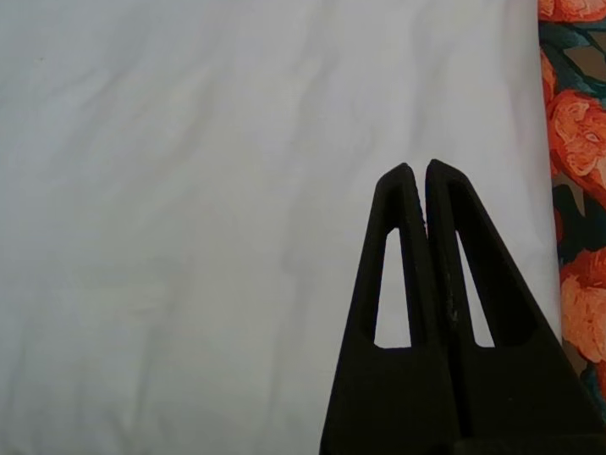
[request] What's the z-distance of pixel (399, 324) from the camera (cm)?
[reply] 26.8 centimetres
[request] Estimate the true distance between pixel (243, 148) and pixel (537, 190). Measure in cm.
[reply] 16.3 centimetres
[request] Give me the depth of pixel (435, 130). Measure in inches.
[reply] 11.7 inches
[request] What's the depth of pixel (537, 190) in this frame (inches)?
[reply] 10.6 inches
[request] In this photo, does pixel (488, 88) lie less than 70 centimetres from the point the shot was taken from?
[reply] Yep
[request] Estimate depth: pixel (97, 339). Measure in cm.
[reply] 29.5 centimetres
